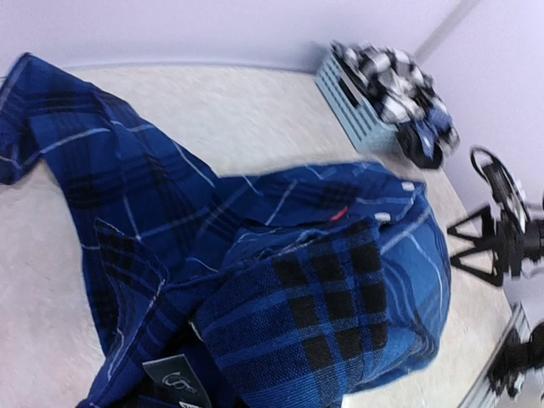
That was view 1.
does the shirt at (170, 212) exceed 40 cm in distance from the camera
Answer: no
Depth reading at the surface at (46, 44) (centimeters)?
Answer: about 31.1 cm
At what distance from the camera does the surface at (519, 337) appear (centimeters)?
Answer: about 49.6 cm
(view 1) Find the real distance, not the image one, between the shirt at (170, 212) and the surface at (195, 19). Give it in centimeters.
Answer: about 32.7 cm
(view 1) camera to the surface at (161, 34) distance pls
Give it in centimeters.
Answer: about 40.7 cm
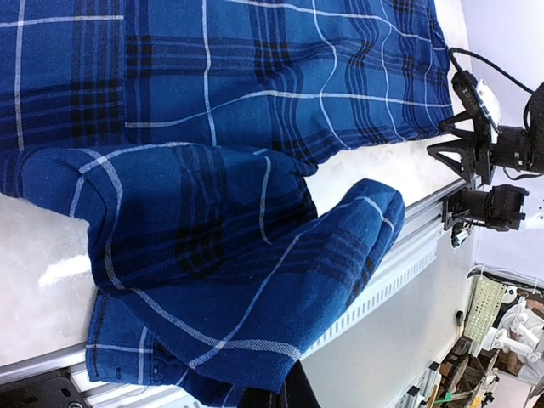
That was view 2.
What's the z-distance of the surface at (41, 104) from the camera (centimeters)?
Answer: about 14.1 cm
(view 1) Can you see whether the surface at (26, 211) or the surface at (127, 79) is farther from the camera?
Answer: the surface at (127, 79)
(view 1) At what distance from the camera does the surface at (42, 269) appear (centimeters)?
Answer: about 23.0 cm
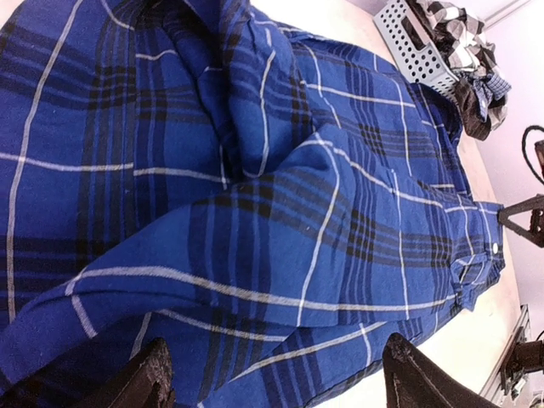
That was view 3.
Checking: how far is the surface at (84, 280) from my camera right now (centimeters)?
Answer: about 9.7 cm
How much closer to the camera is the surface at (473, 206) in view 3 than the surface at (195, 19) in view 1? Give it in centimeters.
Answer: 9.9 cm
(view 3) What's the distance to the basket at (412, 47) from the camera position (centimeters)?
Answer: about 41.3 cm
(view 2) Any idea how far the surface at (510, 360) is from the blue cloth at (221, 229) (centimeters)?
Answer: about 411.1 cm
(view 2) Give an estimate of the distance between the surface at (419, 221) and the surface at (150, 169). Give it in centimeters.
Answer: about 42.9 cm
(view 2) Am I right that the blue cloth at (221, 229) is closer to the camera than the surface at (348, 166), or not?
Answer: yes
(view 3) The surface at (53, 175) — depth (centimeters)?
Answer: about 12.6 cm
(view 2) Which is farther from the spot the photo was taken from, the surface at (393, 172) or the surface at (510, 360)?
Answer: the surface at (510, 360)
